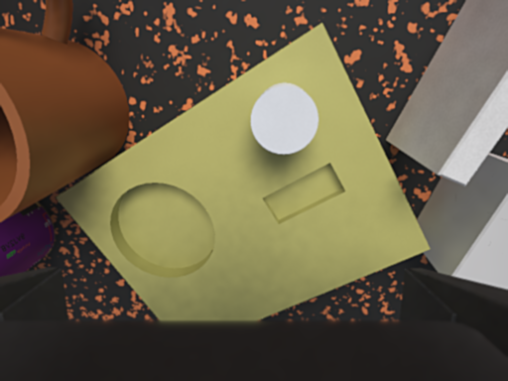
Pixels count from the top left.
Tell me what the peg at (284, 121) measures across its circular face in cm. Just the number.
2.4
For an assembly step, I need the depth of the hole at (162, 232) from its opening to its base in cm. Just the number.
0.9
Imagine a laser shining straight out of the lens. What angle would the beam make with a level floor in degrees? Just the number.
68
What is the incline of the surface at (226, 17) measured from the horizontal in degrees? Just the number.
0
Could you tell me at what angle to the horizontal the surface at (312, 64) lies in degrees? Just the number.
0
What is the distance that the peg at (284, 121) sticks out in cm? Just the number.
2.5
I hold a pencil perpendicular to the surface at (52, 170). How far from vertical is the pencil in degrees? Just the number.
89
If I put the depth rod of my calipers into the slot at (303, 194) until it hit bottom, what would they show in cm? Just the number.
0.5
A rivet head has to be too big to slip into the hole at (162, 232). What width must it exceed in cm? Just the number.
5.4
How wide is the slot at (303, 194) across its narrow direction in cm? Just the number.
1.6
